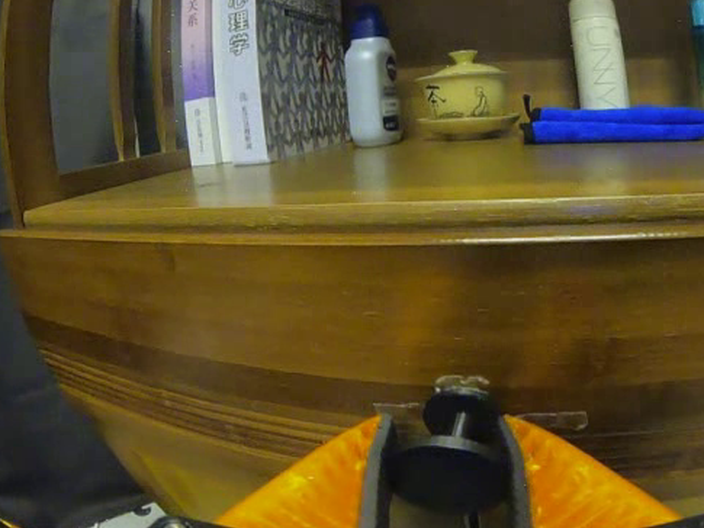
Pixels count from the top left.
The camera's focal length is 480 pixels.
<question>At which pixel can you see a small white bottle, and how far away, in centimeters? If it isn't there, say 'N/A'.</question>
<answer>(372,81), 35.5 centimeters</answer>
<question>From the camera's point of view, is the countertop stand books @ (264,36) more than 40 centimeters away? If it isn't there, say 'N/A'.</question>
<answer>No.</answer>
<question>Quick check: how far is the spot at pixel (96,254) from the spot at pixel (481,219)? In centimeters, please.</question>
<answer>16.7 centimeters.</answer>
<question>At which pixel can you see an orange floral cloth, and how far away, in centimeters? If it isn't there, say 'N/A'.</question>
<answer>N/A</answer>
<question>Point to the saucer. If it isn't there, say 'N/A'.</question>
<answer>(466,128)</answer>
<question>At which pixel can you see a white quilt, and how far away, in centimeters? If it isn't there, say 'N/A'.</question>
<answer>N/A</answer>
